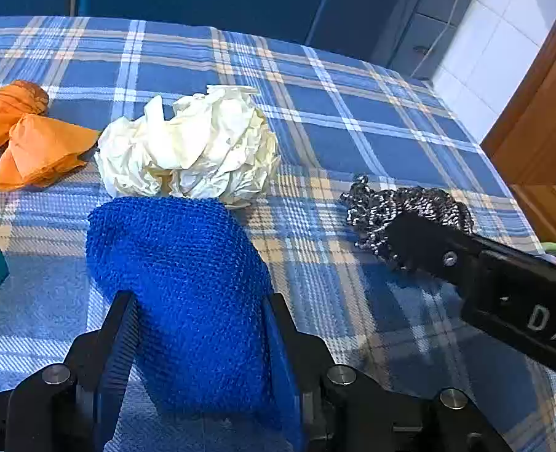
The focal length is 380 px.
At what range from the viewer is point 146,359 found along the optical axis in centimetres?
10.5

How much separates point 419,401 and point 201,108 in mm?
114

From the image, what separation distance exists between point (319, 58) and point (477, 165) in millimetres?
170

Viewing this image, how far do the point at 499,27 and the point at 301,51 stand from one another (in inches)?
45.31

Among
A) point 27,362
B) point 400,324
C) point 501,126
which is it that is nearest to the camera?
point 27,362

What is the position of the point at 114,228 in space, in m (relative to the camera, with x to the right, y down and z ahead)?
(-0.053, 0.001, 0.116)

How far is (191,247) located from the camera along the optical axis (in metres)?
0.114

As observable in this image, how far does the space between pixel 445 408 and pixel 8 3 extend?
0.519 m

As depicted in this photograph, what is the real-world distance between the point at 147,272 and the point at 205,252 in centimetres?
1.9

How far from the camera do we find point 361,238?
0.559 ft

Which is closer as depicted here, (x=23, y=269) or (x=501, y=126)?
(x=23, y=269)

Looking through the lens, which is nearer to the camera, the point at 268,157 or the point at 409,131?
the point at 268,157

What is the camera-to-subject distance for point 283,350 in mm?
92

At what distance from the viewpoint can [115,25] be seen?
0.823 feet

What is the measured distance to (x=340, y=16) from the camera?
0.715m

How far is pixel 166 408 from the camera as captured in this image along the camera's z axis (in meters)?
0.106

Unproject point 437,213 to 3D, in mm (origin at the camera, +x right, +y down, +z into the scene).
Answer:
(73, -5, 163)

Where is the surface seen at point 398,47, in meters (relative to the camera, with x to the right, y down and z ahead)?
(0.362, -0.488, 0.955)

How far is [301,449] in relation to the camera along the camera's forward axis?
0.229 ft

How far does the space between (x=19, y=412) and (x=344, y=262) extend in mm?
146

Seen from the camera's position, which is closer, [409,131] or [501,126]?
[409,131]

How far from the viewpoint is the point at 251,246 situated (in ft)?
0.413

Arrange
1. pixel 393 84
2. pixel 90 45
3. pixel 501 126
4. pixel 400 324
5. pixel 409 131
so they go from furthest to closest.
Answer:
pixel 501 126 → pixel 393 84 → pixel 409 131 → pixel 90 45 → pixel 400 324
